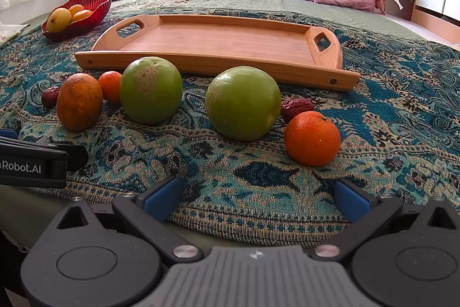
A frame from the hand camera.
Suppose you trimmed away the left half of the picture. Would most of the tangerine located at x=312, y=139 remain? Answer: yes
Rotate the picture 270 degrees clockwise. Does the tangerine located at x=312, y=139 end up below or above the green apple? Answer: above
